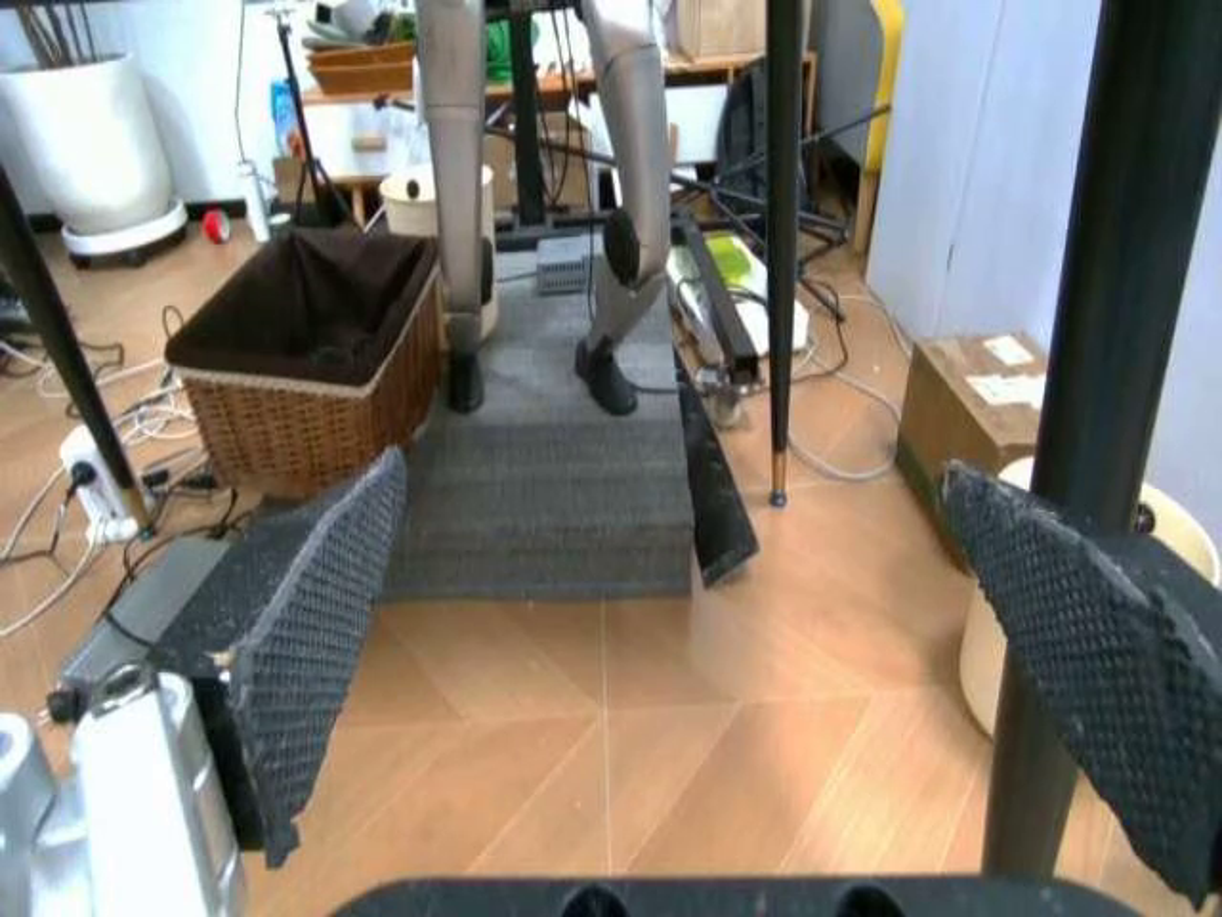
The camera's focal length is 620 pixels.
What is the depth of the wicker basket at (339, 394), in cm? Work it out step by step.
Actual size ≈ 46.0 cm
Edges: (206, 445), (439, 356)
Apparent size = √((439 − 206)² + (445 − 356)²) = 249 px
Depth = focal length × actual size / apparent size = 620 × 46.0 / 249 = 114.5 cm
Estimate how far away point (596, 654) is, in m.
1.033
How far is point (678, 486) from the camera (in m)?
1.130
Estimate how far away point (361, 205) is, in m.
2.422
